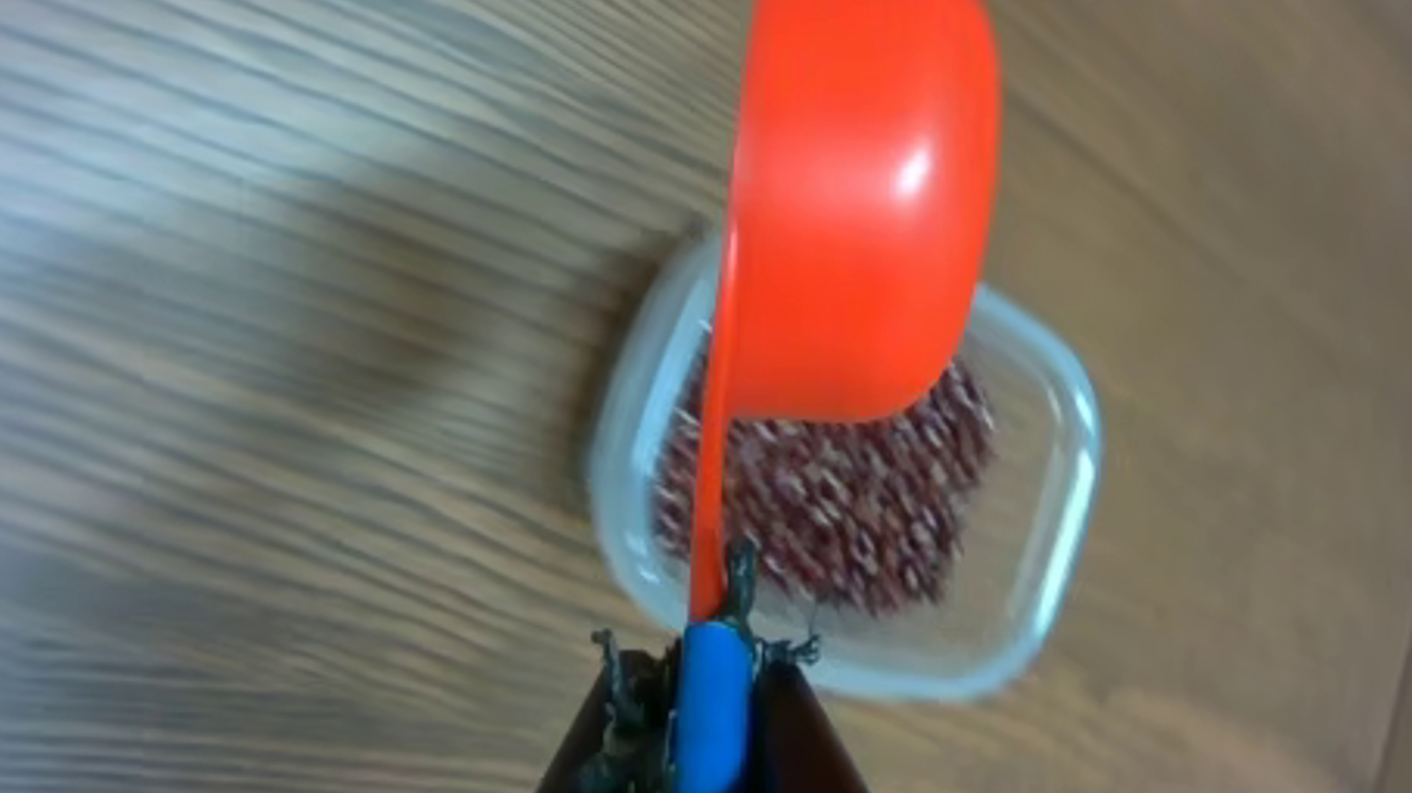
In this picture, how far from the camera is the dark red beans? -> 334 mm
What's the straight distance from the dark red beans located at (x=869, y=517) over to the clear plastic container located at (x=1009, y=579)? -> 48 mm
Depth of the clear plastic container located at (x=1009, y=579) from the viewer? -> 321 mm
